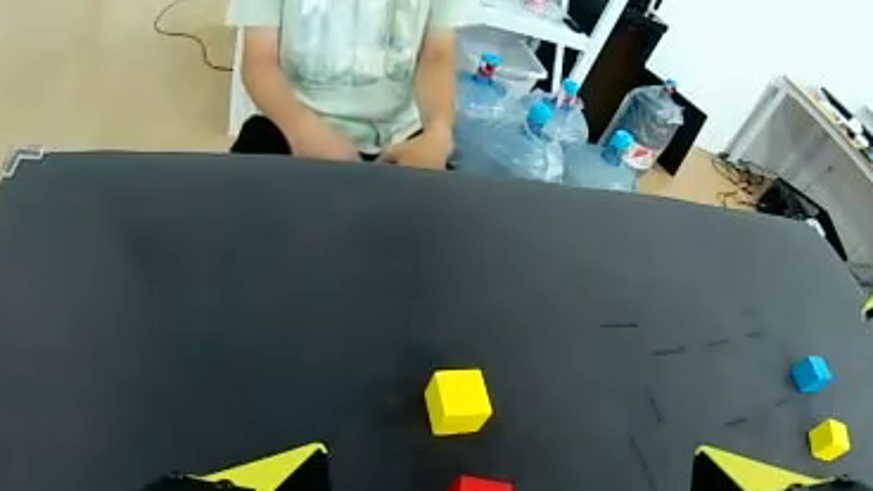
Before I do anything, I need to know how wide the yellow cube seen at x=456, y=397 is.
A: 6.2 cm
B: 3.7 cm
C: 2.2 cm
B: 3.7 cm

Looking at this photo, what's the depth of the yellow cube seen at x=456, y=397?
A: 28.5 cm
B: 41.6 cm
A: 28.5 cm

